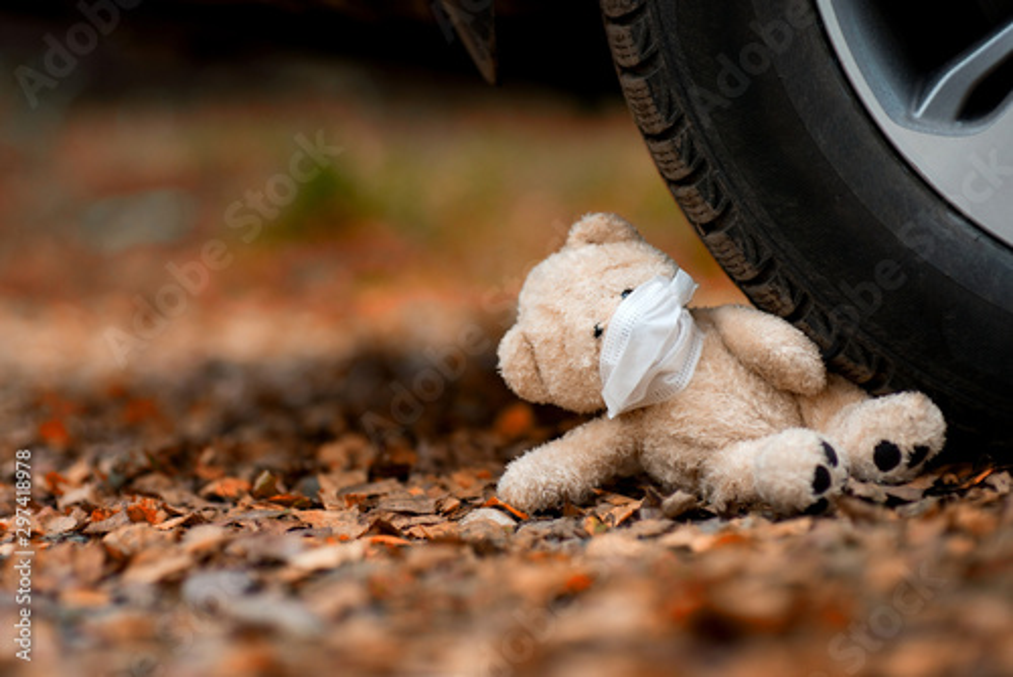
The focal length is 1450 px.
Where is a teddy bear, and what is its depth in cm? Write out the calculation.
Position in the image: (687, 392)
Edge pixels: (509, 331), (922, 465)
Size in the image = √((922 - 509)² + (465 - 331)²) = 434 px
Actual size ≈ 25.1 cm
Distance = focal length × actual size / size in the image = 1450 × 25.1 / 434 = 83.9 cm
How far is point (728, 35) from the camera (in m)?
0.802
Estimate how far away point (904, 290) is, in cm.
81.2
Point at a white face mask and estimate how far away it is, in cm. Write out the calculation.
Position in the image: (651, 345)
Edge pixels: (614, 416), (681, 270)
Size in the image = √((681 - 614)² + (416 - 270)²) = 161 px
Actual size ≈ 9.2 cm
Distance = focal length × actual size / size in the image = 1450 × 9.2 / 161 = 82.9 cm
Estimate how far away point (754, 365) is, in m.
0.838
